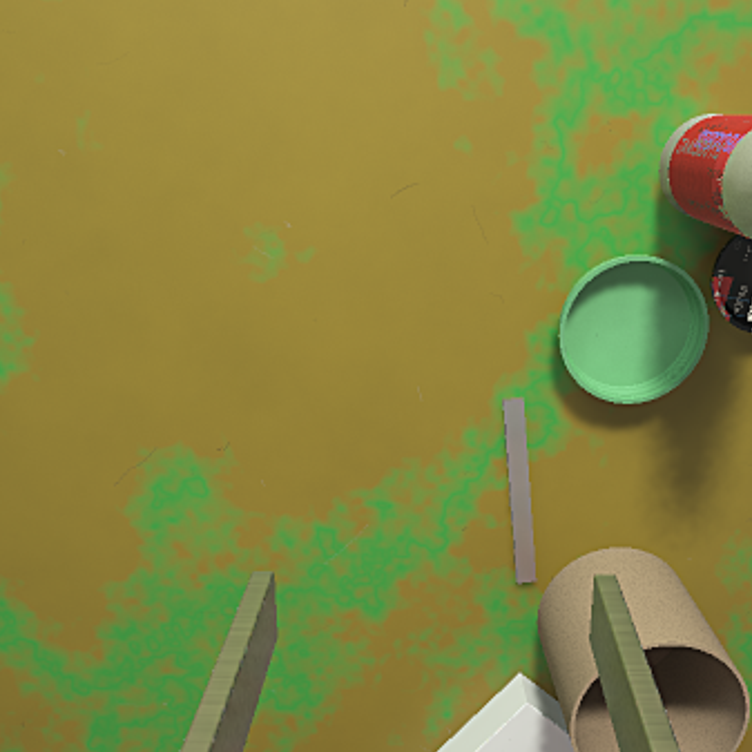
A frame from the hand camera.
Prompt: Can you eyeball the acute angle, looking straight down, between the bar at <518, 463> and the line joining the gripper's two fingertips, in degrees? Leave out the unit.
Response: 84

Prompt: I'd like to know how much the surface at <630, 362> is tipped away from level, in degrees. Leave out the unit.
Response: 0

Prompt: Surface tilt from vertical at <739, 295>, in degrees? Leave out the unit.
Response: 89

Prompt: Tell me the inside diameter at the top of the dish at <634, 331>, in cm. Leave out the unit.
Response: 7.0

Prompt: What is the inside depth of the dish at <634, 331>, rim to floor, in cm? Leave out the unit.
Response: 1.3

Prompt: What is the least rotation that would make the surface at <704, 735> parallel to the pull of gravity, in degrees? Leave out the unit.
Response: 0

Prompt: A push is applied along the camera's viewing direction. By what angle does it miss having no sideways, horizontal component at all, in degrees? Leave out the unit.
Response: 17

